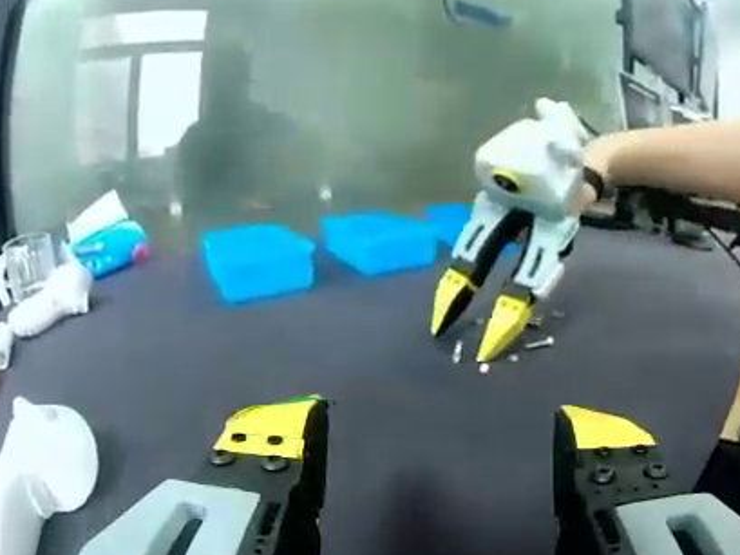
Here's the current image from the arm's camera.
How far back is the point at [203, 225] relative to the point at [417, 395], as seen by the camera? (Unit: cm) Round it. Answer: 39
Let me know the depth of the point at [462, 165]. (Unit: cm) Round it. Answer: 88
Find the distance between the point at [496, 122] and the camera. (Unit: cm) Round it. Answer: 89
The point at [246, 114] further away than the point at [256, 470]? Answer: Yes
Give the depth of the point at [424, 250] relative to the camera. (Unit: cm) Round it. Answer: 52
